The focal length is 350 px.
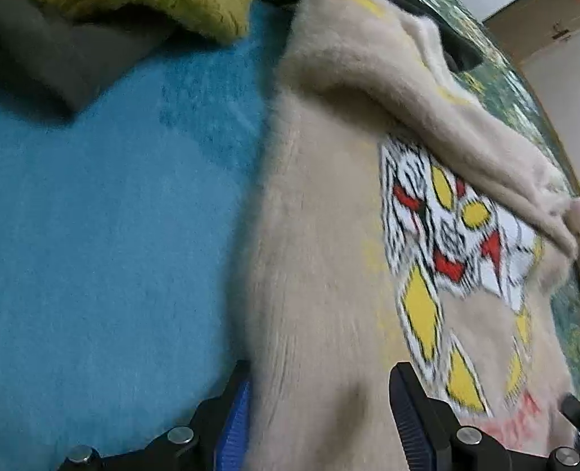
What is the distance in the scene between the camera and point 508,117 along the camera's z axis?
21.73 inches

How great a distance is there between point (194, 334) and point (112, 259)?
0.042 meters

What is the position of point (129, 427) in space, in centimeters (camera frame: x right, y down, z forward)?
(-5.7, 6.2, 9.5)

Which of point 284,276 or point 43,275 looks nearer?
point 43,275

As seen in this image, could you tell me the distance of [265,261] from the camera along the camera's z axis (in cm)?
13.9

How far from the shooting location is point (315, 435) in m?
0.111

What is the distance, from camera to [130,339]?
0.358 feet

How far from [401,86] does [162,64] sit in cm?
13.8

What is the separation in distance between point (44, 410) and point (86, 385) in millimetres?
19

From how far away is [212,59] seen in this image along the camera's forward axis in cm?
18.7

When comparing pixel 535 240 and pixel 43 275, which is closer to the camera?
pixel 43 275

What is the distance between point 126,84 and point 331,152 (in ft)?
0.370

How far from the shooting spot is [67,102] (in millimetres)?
119

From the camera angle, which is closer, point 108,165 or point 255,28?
point 108,165

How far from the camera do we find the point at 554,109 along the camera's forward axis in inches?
78.18

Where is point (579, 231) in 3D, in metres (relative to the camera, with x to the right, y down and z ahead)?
(0.500, -0.026, 0.450)

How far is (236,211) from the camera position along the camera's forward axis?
154mm
